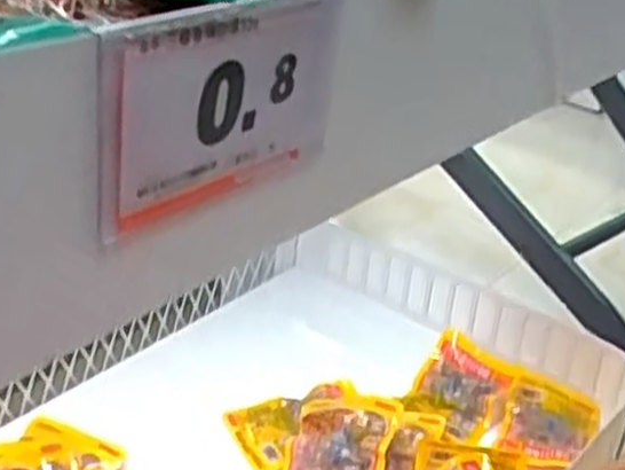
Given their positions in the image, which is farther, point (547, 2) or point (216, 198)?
point (547, 2)

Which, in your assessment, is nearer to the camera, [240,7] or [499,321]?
[240,7]

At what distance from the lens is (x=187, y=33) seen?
0.824 ft

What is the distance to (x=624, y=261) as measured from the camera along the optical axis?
1.206 m

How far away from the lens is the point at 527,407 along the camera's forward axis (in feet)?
2.563

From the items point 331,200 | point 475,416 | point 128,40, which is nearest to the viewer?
point 128,40

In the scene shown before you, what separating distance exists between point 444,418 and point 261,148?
0.514 meters

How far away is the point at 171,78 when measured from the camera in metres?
0.255

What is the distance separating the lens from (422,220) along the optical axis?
1.133 m

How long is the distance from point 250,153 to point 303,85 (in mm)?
31

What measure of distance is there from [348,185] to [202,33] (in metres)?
0.109

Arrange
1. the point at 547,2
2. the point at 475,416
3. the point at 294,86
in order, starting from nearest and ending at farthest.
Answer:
1. the point at 294,86
2. the point at 547,2
3. the point at 475,416

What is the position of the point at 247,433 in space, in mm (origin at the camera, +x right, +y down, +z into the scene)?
(-53, 163, 752)

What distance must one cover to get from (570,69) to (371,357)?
1.138ft

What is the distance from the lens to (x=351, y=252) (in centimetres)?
92.2

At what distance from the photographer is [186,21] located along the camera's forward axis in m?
0.249

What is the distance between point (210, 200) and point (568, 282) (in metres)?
0.650

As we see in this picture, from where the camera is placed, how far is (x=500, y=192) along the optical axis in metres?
0.856

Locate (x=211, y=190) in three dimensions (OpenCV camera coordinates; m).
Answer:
(-0.032, -0.014, 0.287)

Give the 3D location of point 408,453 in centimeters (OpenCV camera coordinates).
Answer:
(7.5, 17.1, 71.8)

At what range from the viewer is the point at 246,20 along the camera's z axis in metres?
0.269

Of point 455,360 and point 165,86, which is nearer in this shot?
point 165,86

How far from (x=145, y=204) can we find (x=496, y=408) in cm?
58.1
